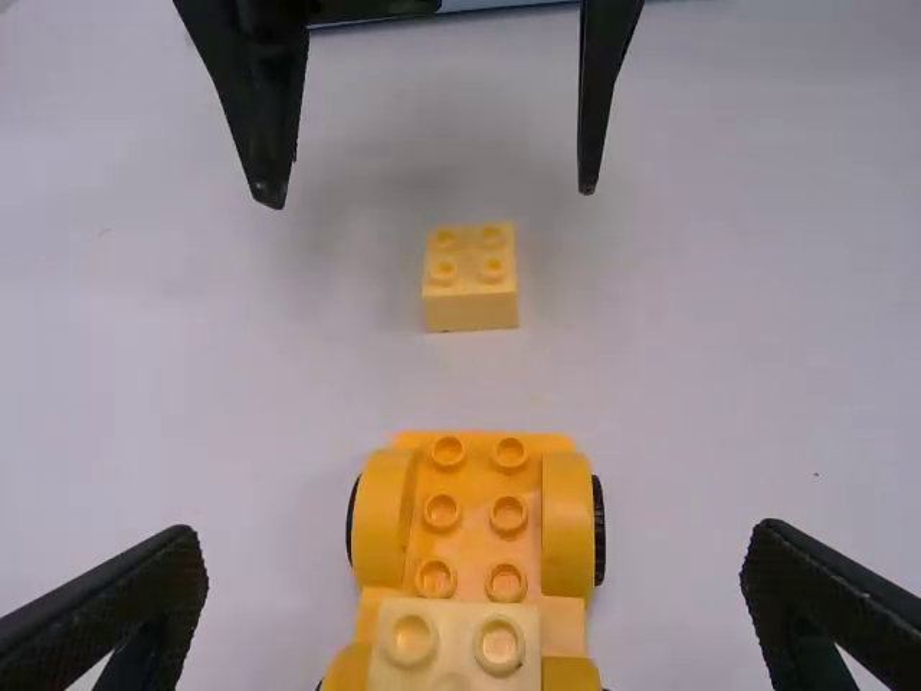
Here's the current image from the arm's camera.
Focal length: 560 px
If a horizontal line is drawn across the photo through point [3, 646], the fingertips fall above it.
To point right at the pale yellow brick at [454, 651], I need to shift 0.004 m to the left and 0.024 m down.
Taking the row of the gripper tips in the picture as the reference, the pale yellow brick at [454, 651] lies below it.
